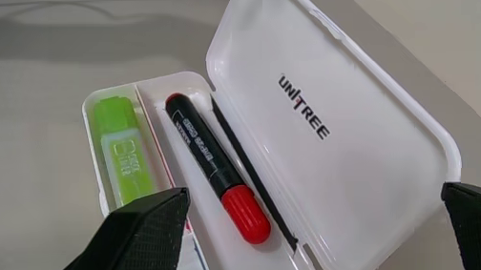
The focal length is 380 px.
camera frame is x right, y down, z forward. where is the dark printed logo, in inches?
(0.2, -1.3, 8.2)

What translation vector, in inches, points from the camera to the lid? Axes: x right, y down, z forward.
(1.2, -0.1, 7.0)

